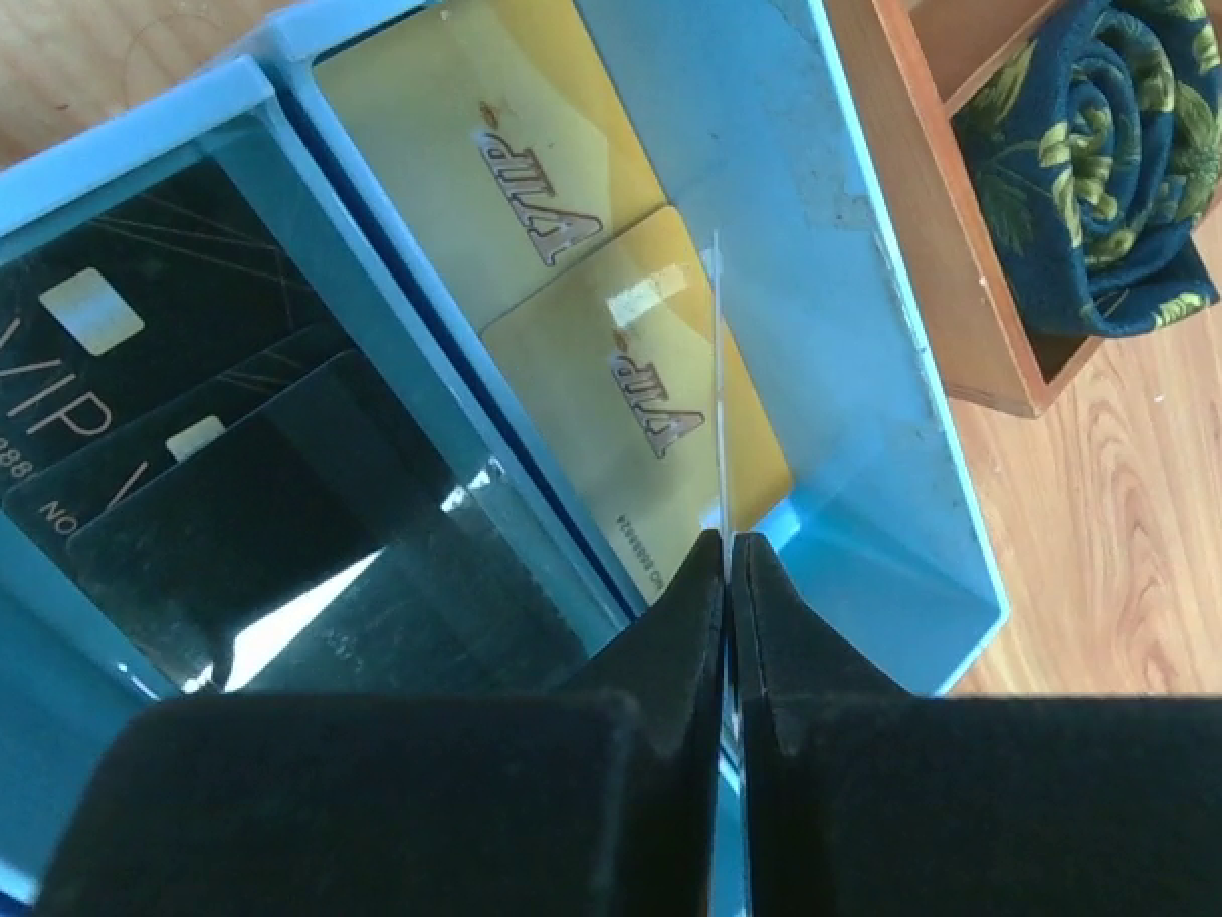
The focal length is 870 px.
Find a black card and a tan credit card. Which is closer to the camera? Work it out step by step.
Black card: at (111, 318), depth ~ 12.7 cm
Tan credit card: at (471, 97), depth ~ 15.9 cm
Comparison: 12.7 < 15.9
Closer: black card
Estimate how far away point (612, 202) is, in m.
0.18
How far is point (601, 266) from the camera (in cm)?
18.3
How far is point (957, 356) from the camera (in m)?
0.23
